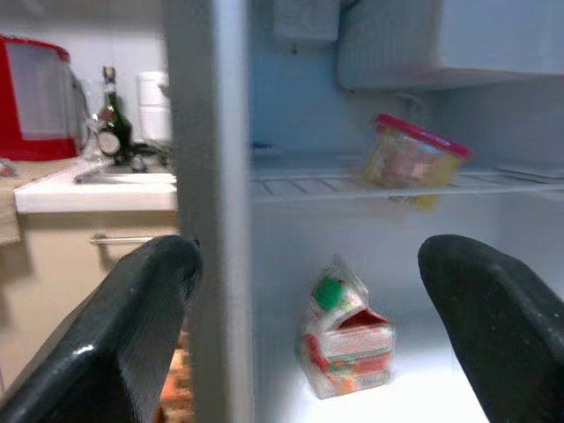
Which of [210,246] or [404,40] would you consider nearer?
[210,246]

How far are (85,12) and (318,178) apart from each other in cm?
97.4

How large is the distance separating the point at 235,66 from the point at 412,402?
1.060ft

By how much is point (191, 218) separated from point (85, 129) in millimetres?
1013

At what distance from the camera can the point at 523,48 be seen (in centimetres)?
29.3

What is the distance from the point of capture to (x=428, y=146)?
330mm

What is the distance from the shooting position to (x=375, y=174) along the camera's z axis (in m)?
0.349

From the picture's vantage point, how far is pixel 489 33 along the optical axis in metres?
0.283

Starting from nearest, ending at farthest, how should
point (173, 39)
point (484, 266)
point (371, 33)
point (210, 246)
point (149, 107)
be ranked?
point (484, 266) → point (173, 39) → point (210, 246) → point (371, 33) → point (149, 107)

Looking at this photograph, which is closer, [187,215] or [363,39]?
[187,215]

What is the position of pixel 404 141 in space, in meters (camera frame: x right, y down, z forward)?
(0.112, -0.067, 0.338)

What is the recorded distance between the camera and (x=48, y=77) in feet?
2.793

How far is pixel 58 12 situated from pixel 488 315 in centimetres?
123.2

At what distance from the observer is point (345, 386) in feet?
1.068

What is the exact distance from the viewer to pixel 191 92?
0.165 m

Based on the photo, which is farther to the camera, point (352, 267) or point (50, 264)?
point (50, 264)

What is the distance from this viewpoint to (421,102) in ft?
1.796

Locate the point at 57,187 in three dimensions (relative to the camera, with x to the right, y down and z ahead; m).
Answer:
(-0.384, -0.043, 0.594)

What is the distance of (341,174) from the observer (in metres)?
0.381

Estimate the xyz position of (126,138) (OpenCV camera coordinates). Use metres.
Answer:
(-0.444, -0.205, 0.987)

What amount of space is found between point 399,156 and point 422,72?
0.077m

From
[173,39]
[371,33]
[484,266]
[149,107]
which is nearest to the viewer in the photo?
[484,266]

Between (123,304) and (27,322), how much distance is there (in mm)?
732
